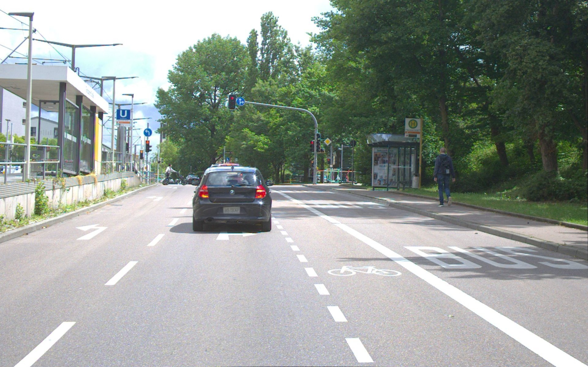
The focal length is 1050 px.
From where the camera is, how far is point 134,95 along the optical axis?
5439 cm

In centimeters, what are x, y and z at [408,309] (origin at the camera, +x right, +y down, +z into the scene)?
(121, 135, 1099)

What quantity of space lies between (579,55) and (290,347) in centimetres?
2799

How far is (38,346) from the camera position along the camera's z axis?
8559 mm

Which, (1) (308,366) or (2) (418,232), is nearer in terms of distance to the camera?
(1) (308,366)

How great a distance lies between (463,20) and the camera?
47551mm

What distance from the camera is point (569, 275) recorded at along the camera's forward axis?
1437 cm

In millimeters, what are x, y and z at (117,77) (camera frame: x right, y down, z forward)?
(-7380, -4302, 44314)

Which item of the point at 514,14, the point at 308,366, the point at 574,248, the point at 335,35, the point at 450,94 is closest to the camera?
the point at 308,366

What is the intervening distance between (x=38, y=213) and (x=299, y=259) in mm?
10278

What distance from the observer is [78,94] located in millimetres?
33056

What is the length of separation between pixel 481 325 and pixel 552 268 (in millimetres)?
5867

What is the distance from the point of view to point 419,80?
46.1 metres

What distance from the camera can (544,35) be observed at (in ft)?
112

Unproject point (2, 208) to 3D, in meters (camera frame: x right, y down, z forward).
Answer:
(-5.82, 0.58, 21.08)

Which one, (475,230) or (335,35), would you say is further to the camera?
(335,35)

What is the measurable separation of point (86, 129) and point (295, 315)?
24.1 meters

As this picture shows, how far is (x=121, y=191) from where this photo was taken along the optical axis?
41175 mm

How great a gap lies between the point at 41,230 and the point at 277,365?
15210 mm

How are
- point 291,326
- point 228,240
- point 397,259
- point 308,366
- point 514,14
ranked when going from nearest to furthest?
point 308,366 → point 291,326 → point 397,259 → point 228,240 → point 514,14

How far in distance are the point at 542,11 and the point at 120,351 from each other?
28.5 meters

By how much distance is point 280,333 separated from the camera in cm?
936
